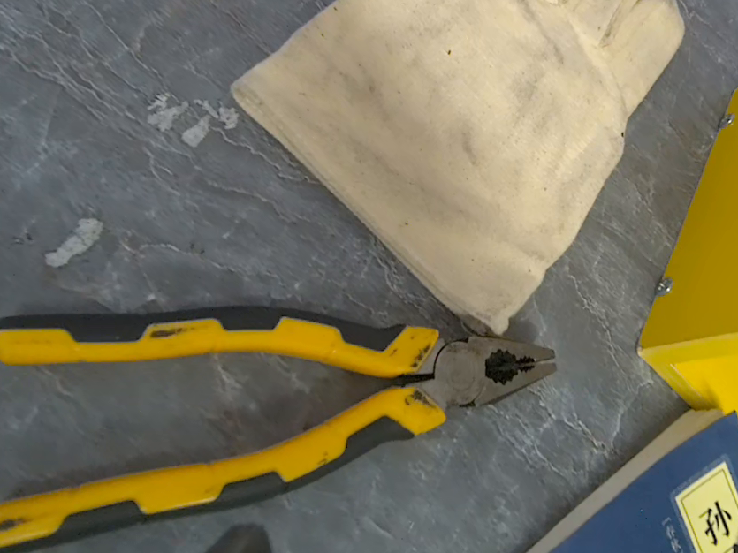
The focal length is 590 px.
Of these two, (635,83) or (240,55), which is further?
(635,83)

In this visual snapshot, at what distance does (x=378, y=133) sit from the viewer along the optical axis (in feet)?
0.76

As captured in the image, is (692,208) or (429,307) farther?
(692,208)

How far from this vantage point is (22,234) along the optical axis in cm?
19.3

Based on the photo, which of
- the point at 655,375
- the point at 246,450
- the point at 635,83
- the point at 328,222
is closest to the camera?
the point at 246,450

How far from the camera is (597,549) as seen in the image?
0.23 meters

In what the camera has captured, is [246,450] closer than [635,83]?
Yes

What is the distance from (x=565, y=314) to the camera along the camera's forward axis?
0.26 metres

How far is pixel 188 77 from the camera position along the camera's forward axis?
218mm

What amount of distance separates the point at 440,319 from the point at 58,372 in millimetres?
121

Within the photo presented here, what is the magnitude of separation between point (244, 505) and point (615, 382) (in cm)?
16.1

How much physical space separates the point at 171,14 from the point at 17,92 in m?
0.05

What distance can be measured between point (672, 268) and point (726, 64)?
0.537ft

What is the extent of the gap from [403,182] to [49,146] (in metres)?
0.11

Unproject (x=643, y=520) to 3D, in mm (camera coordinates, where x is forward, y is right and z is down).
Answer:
(232, 112, 92)

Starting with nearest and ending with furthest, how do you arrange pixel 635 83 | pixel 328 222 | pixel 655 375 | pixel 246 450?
pixel 246 450 → pixel 328 222 → pixel 655 375 → pixel 635 83

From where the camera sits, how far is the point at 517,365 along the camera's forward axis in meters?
0.23

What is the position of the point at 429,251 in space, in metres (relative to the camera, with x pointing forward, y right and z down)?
(0.230, 0.025, -0.010)

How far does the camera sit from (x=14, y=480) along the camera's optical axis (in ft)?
0.60

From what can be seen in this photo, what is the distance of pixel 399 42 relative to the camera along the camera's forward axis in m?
0.25

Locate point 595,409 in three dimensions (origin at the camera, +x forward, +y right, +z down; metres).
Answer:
(0.253, 0.100, 0.054)

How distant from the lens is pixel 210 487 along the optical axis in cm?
18.2

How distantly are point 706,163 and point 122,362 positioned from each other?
30.5 cm
